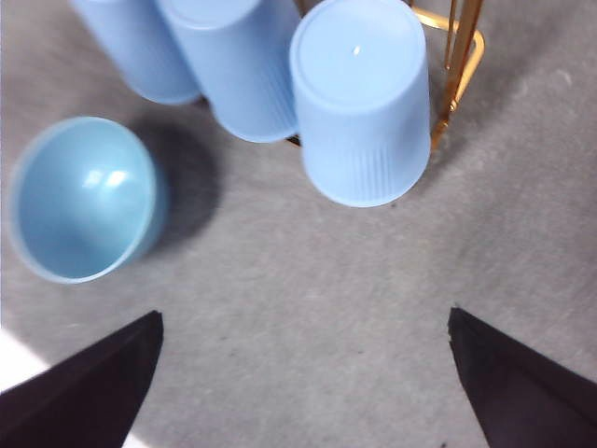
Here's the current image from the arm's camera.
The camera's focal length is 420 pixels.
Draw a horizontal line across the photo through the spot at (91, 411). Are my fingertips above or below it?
above
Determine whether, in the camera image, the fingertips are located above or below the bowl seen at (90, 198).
below
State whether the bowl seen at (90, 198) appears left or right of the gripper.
left
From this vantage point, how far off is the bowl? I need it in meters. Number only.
0.352
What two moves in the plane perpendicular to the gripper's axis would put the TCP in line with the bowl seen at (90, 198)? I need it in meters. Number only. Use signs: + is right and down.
-0.180, 0.036
